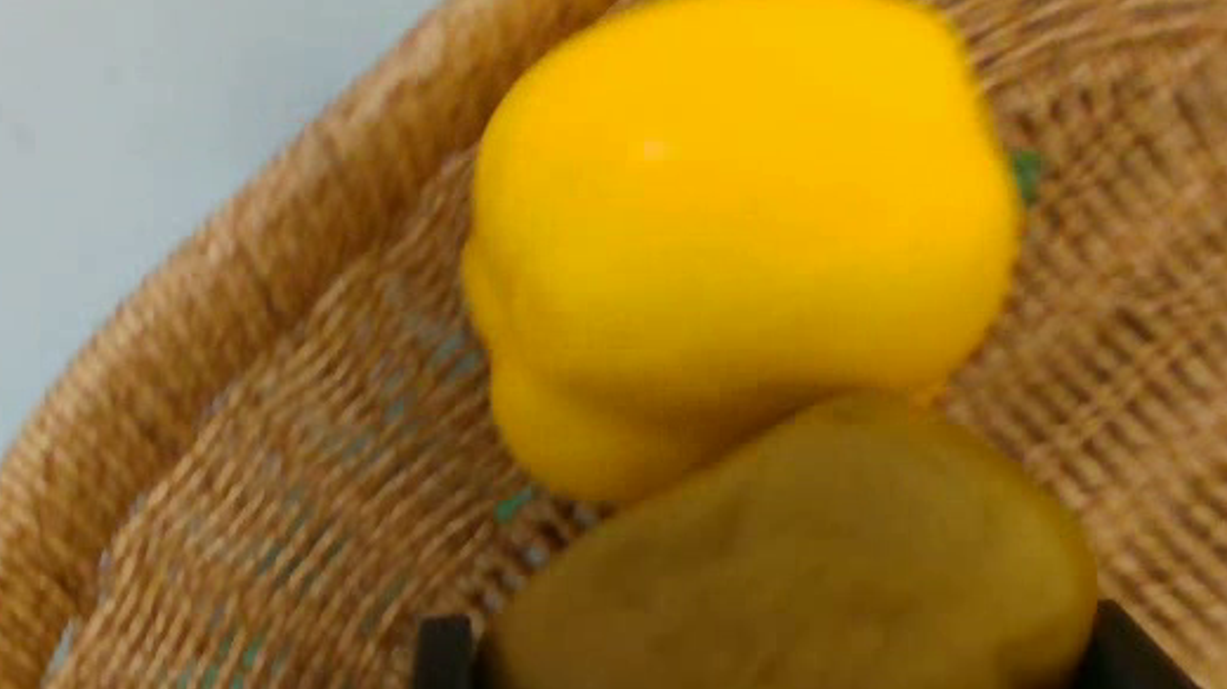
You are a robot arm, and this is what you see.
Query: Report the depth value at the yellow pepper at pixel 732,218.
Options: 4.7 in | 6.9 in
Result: 6.9 in
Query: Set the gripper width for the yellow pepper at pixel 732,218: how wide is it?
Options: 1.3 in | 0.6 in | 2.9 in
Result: 2.9 in
